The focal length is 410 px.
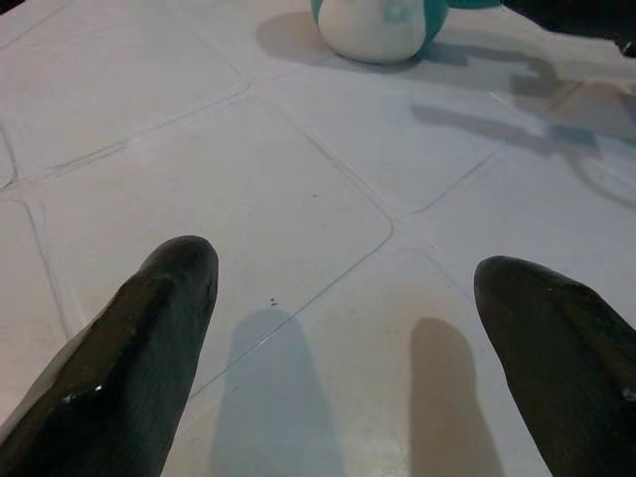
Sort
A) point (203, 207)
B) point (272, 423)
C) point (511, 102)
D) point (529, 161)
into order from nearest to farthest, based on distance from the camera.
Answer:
point (272, 423)
point (203, 207)
point (529, 161)
point (511, 102)

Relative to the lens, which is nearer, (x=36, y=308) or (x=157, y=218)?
(x=36, y=308)

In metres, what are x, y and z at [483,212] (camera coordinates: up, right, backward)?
(0.011, 0.067, -0.168)

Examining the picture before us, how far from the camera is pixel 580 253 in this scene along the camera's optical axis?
157mm

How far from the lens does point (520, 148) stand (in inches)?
7.91

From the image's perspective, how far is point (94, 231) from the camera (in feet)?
0.491

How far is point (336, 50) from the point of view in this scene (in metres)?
0.249

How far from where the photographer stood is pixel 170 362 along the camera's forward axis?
72 mm

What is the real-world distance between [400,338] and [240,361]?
49 millimetres

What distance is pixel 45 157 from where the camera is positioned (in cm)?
17.4

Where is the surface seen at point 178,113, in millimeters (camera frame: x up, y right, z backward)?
(61, -71, -200)

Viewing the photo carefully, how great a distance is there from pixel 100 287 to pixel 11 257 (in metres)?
0.035

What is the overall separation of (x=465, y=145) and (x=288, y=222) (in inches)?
3.93

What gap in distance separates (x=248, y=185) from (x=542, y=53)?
0.229 m

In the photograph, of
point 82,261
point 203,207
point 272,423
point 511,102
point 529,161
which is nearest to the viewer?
point 272,423

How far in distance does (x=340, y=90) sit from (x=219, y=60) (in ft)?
0.250

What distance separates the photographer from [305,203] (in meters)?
0.165

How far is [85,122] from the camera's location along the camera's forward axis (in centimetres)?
19.2

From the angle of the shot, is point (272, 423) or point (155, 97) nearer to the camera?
point (272, 423)

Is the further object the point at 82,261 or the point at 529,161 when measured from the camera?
the point at 529,161

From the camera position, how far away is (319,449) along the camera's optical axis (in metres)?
0.105

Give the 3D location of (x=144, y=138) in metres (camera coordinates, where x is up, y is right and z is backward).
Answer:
(0.046, -0.082, -0.187)

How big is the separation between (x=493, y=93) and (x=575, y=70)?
0.242ft
